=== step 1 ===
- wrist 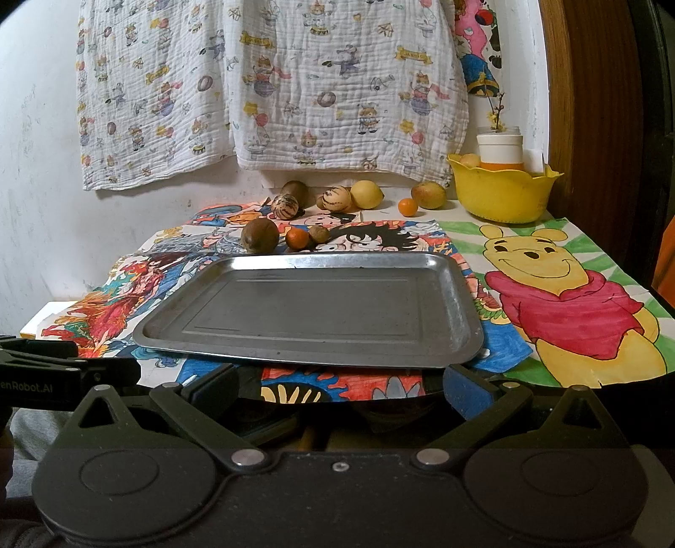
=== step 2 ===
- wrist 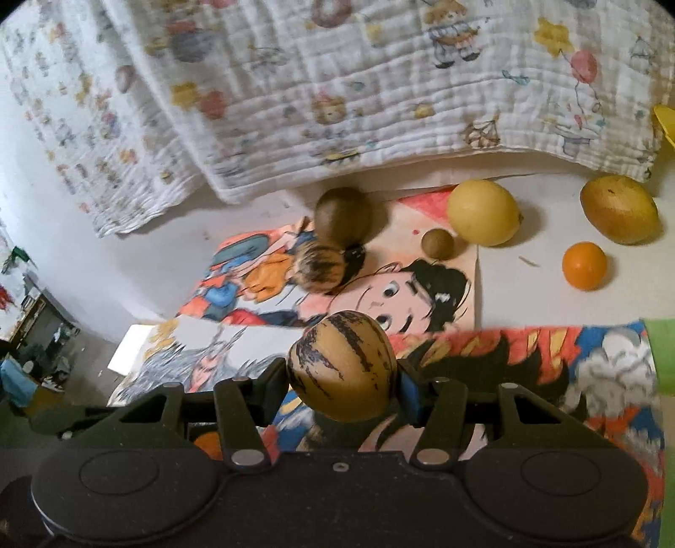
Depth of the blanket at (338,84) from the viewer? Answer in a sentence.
The blanket at (338,84) sits about 21.8 centimeters away.
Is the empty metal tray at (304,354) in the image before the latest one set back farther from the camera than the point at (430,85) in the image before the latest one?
No.
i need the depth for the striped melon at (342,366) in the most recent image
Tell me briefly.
11.3 centimeters, roughly.
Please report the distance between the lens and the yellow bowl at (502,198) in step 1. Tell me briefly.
Roughly 44.0 centimeters from the viewpoint.
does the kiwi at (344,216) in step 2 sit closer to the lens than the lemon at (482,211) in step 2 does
No.
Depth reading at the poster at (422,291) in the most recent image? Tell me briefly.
Depth: 24.8 centimeters.
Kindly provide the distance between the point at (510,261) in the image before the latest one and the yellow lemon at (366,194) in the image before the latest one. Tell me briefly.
Roughly 30.7 centimeters.
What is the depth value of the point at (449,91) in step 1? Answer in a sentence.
Its depth is about 48.2 centimeters.
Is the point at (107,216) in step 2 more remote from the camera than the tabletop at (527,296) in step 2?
Yes.
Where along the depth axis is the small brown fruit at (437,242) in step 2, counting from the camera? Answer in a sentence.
It's about 24.9 centimeters away.
